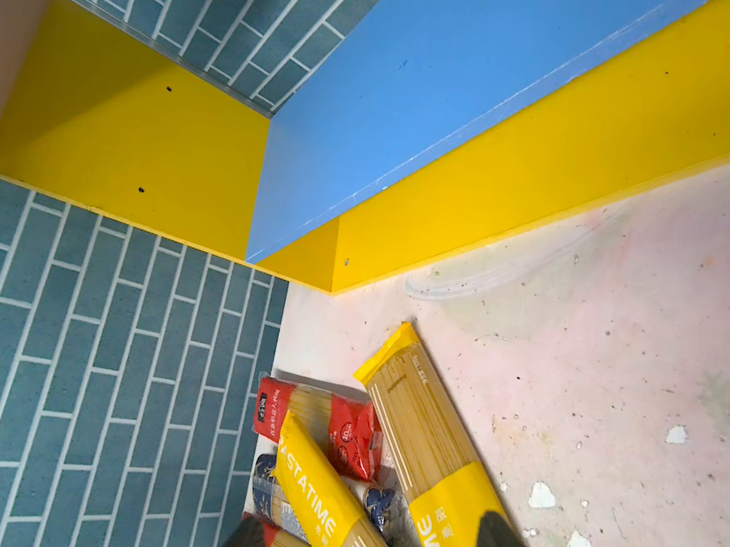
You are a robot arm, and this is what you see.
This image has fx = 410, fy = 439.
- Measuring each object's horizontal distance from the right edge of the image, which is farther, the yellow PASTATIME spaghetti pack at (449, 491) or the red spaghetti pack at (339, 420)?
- The red spaghetti pack
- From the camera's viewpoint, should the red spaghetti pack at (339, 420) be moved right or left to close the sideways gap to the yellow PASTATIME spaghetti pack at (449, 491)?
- Right
